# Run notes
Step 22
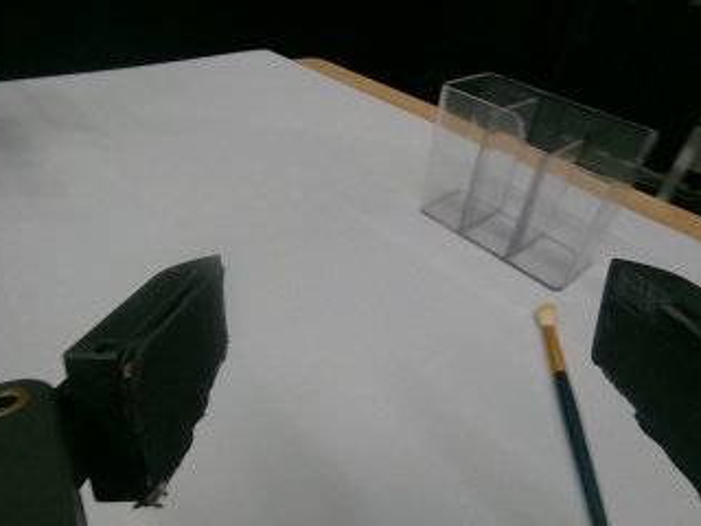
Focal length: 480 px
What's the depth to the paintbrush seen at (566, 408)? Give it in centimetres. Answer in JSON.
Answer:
{"value_cm": 23.7}
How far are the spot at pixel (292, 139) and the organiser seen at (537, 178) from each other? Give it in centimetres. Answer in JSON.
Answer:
{"value_cm": 25.5}
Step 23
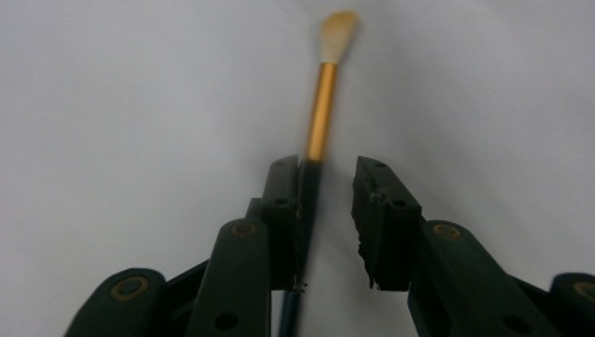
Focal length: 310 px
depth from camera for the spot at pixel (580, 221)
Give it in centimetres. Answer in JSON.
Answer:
{"value_cm": 12.5}
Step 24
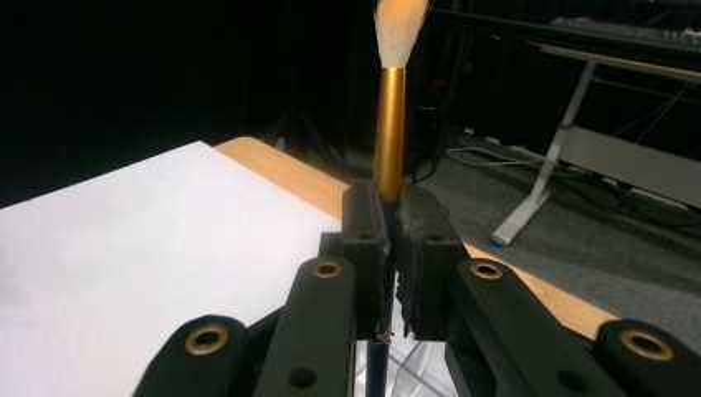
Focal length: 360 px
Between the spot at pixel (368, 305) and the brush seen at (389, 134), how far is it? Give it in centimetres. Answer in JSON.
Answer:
{"value_cm": 4.4}
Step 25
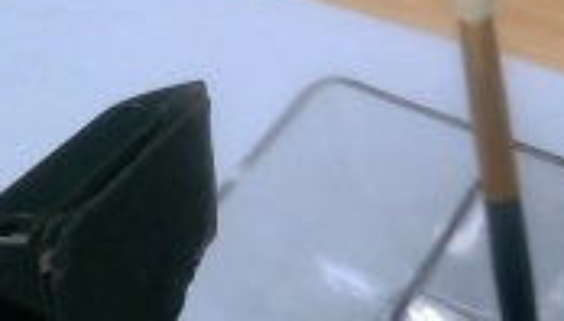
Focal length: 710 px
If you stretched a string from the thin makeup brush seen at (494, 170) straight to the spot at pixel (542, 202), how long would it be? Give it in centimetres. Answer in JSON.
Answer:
{"value_cm": 1.6}
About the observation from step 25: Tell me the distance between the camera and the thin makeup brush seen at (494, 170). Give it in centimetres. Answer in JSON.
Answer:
{"value_cm": 13.0}
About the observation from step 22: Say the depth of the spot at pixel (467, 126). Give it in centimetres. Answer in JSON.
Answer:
{"value_cm": 31.7}
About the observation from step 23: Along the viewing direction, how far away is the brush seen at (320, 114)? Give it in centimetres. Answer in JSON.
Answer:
{"value_cm": 11.5}
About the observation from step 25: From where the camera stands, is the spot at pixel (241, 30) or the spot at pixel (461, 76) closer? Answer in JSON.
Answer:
{"value": "spot at pixel (461, 76)"}
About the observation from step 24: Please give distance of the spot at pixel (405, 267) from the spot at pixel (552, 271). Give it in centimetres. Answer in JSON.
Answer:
{"value_cm": 145.3}
